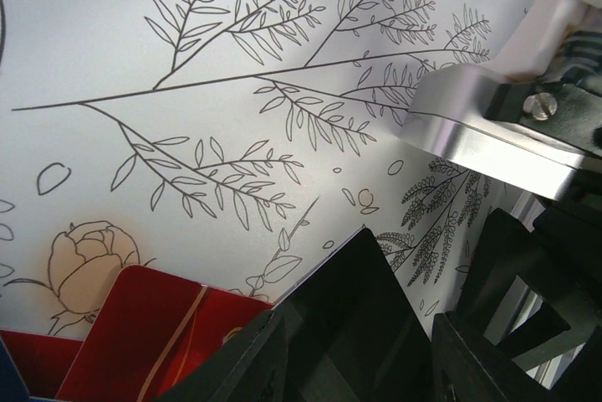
Depth aside, aligning with the card @ (168, 320) needs a move of 4.5cm to the left and 1.0cm up.
The picture puts the card @ (168, 320) at a depth of 8.4cm.
